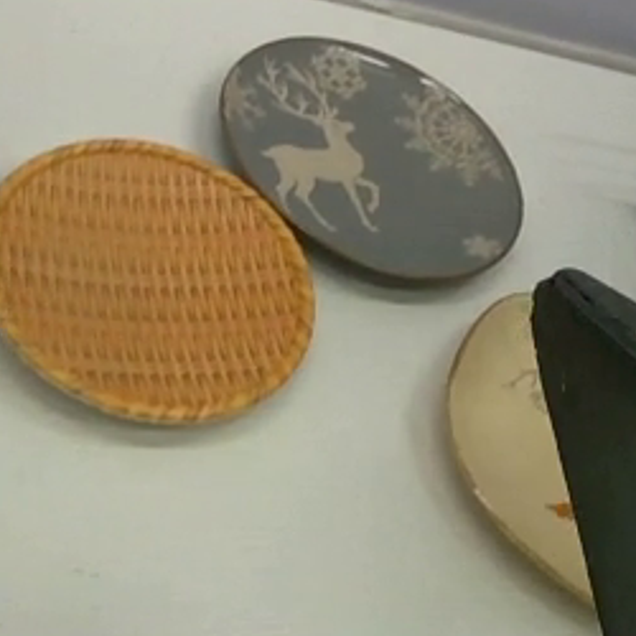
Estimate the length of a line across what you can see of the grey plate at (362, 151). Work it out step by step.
Physical span ≈ 20.9 cm
Edge pixels: (230, 71), (509, 245)
Span in the image = sqrt((509 - 230)^2 + (245 - 71)^2) = 329 px
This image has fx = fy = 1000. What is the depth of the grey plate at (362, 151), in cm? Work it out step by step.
Depth = focal length * physical span / span in the image = 1000 * 20.9 / 329 = 63.5 cm
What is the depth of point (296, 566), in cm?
44.6
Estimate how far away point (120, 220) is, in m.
0.531
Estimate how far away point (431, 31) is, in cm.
80.9
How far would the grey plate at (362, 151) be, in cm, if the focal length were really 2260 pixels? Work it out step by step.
Depth = focal length * physical span / span in the image = 2260 * 20.9 / 329 = 143.6 cm
